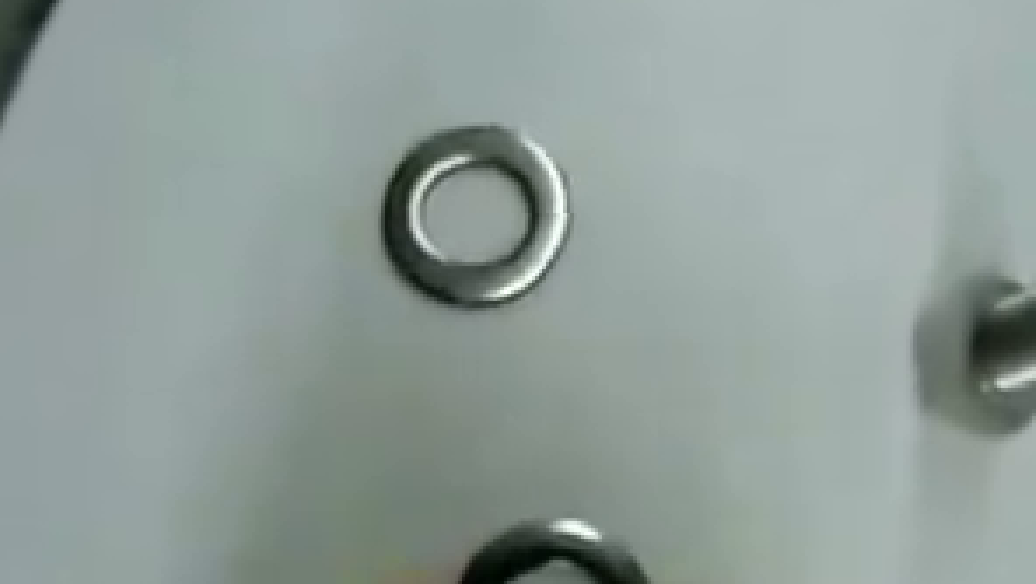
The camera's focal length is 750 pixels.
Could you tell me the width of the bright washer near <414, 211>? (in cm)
About 3.6cm.
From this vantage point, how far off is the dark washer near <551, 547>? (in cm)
Somewhere near 12.4cm.
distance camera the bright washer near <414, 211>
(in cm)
About 14.0cm from the camera.
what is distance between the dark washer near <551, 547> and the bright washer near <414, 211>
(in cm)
Looks like 6.7cm.
